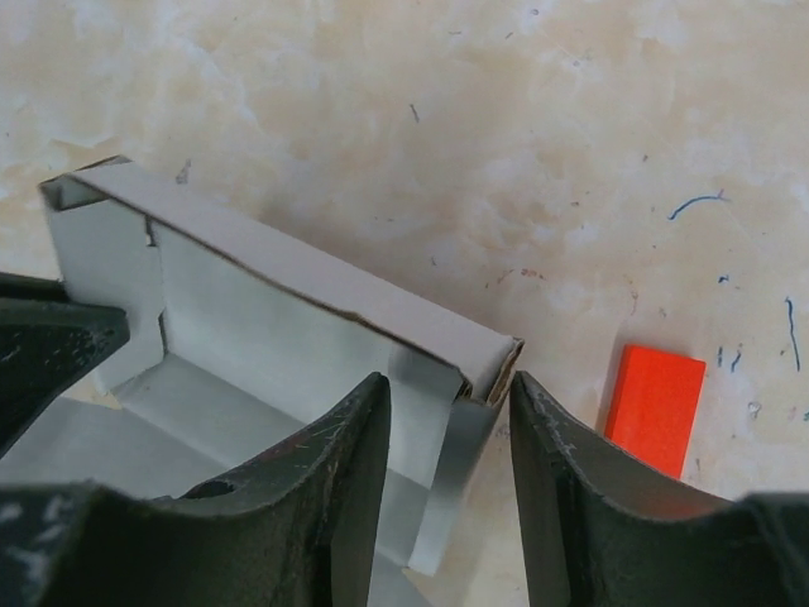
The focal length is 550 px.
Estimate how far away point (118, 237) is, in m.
0.157
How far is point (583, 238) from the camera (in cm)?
19.1
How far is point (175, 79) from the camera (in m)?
0.208
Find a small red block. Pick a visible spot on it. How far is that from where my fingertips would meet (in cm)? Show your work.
Where the fingertips would meet: at (449, 382), depth ≈ 14.9 cm
Small red block: at (656, 409), depth ≈ 17.5 cm
Ahead = object depth - fingertip depth = 17.5 - 14.9 = 2.6 cm
Right of the fingertips ≈ 6.6 cm
Down from the fingertips ≈ 1.2 cm
Distance = √(ahead² + right² + down²) = √(2.6² + 6.6² + 1.2²) = 7.2 cm
